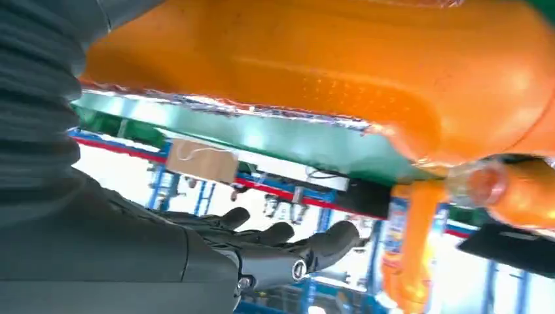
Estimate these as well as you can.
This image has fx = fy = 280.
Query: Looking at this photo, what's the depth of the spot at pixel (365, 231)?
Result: 3.71 m
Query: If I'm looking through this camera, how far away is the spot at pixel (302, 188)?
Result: 2.33 m
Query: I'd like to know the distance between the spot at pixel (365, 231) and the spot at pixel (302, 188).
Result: 1.82 m
